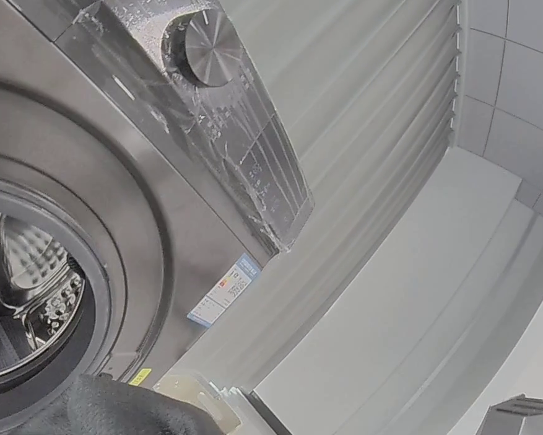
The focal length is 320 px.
What is the depth value of the point at [371, 123]?
1.59 m
Tell me how far into the scene the point at [318, 51] sits, measured from the camera.
1.09 m
please estimate depth for the point at [405, 399]
2.10 m
